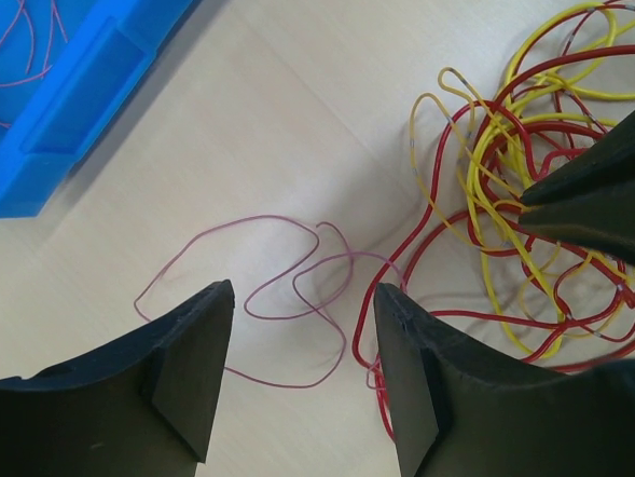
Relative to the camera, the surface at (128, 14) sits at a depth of 17.9 cm.
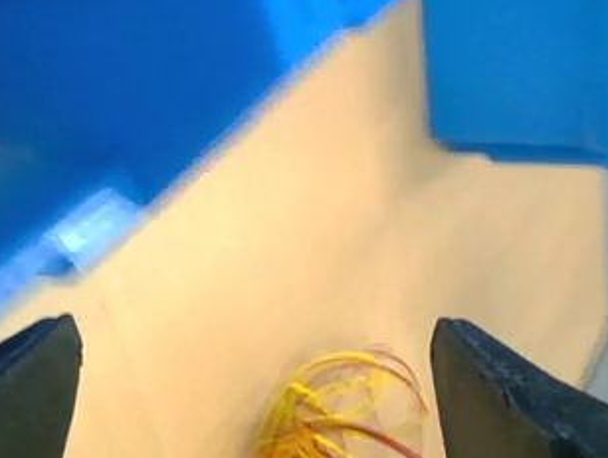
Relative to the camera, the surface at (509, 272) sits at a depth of 61.5 cm.
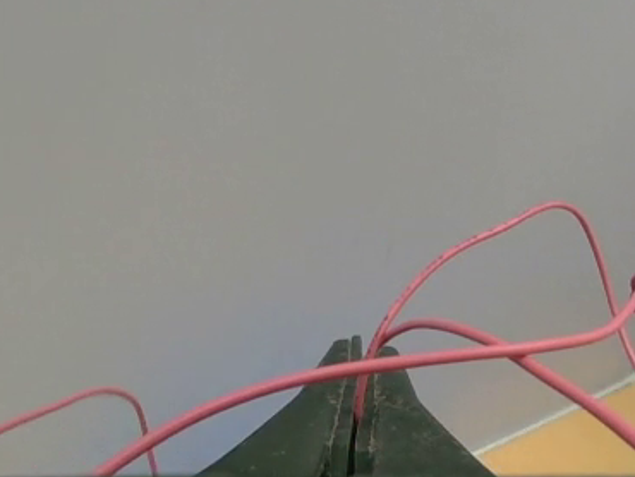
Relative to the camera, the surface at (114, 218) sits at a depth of 36.4 cm.
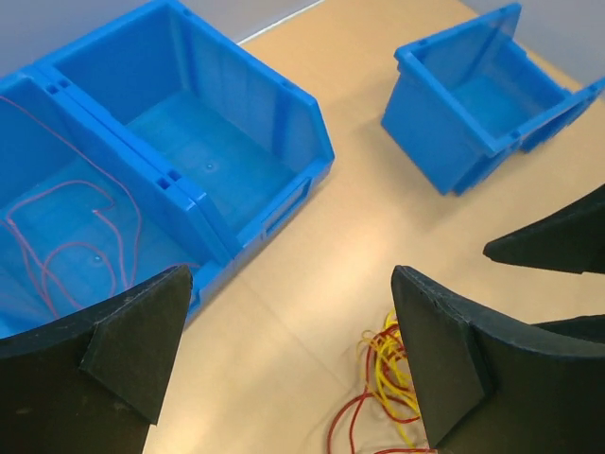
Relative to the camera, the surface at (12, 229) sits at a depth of 36.4 cm.
